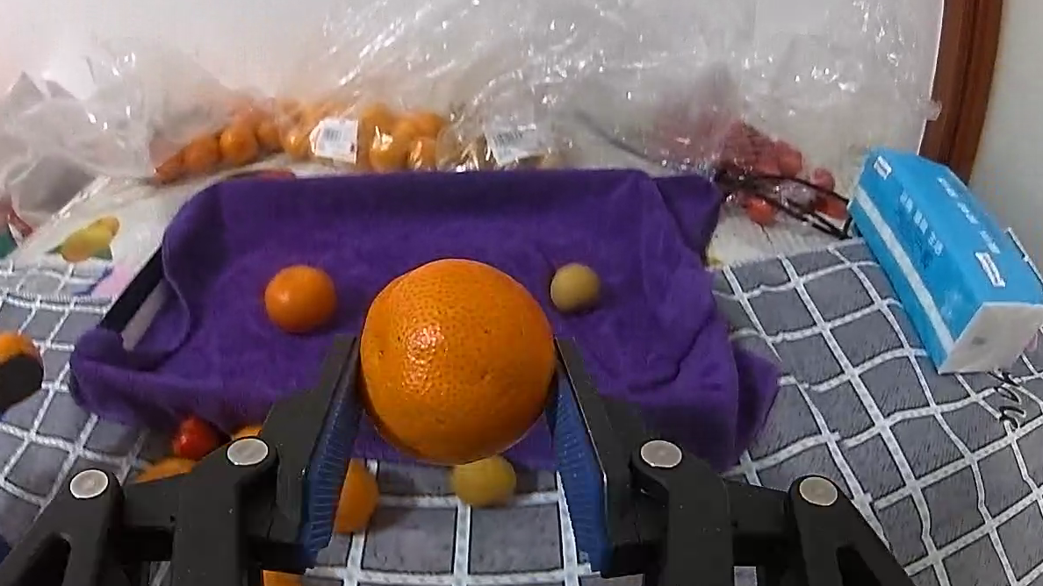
Quick one: is the large orange at column 456, row 342 under 2 cm wide? nope
Which has the larger depth value, the large orange at column 456, row 342 or the purple towel at column 656, row 346? Answer in a sentence. Of the large orange at column 456, row 342 and the purple towel at column 656, row 346, the one sitting further away is the purple towel.
